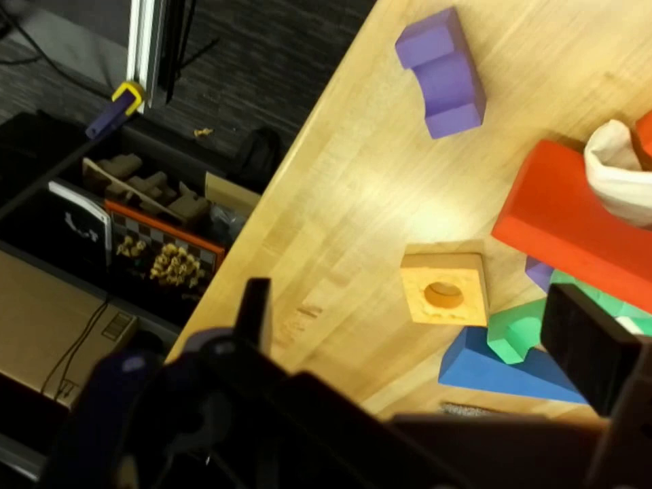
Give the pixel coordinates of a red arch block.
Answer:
[617, 238]

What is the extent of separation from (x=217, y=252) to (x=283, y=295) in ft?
2.69

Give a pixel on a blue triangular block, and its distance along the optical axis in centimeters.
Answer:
(501, 373), 52.6 centimeters

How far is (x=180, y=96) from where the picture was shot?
167.1 cm

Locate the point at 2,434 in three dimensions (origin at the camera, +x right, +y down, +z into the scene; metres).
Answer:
(-0.683, 0.401, 1.043)

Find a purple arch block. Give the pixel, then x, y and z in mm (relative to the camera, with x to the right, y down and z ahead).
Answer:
[443,75], at (84, -121, 358)

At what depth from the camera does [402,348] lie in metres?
0.61

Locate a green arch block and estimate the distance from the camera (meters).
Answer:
[514,330], 0.501 meters

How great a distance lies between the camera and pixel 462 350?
529 millimetres

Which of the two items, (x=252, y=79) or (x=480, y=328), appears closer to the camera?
(x=480, y=328)

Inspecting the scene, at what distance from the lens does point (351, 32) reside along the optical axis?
4.473 feet

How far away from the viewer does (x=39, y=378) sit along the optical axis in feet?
3.54

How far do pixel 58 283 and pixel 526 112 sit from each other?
1209 mm

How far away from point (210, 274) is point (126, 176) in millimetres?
445

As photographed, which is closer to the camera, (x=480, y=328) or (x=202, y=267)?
(x=480, y=328)

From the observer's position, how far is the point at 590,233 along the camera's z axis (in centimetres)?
34.4

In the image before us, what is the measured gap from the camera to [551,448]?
0.09 m

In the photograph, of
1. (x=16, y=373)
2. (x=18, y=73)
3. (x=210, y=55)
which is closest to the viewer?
(x=16, y=373)

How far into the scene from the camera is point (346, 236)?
1.705 ft

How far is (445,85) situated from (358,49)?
0.248 feet

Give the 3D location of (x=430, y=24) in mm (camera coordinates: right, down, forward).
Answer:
(70, -148, 336)
